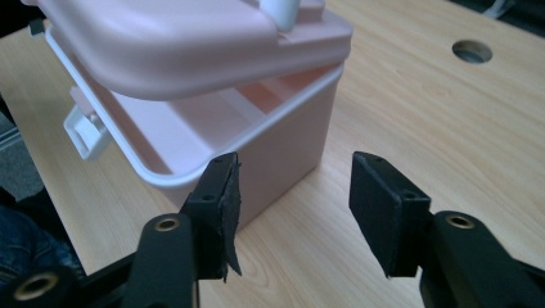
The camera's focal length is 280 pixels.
From the lens, point (428, 19) is about 42 centimeters away.
From the lens, point (352, 21) is about 43 centimeters away.
Measured from the camera, point (140, 84) is 12 centimeters away.
